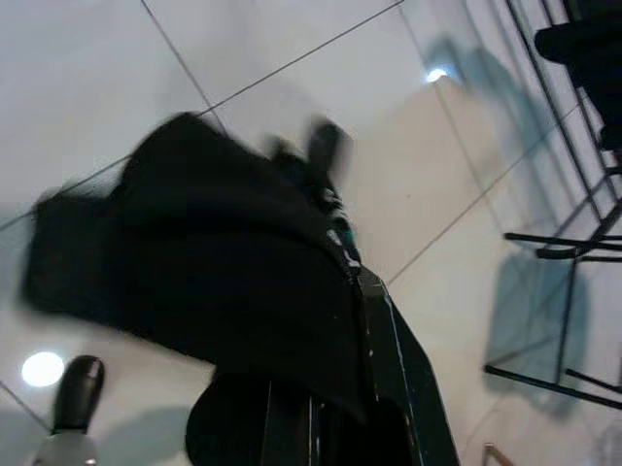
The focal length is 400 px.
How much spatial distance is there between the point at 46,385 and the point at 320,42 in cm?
80.9

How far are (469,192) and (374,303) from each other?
1.033 metres

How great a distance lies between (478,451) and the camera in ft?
3.497

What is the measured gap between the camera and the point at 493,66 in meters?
1.065

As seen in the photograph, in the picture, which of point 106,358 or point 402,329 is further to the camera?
point 106,358

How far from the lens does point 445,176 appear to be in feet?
3.245

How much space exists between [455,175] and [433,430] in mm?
1016

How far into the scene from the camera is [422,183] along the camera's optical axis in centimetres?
95.6

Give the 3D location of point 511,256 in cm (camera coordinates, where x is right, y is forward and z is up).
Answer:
(55.9, 110.9, -8.1)

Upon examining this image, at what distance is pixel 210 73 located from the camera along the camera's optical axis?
728 mm

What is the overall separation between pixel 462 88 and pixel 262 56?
1.771ft

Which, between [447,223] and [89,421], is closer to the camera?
[89,421]

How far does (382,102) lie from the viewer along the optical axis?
0.900 metres

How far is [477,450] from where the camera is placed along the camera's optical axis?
3.487ft

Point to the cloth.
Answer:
(223,263)

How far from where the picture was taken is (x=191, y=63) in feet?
2.342

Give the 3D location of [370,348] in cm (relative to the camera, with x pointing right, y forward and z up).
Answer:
(1.0, 6.9, -2.1)

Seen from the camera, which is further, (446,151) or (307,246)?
(446,151)
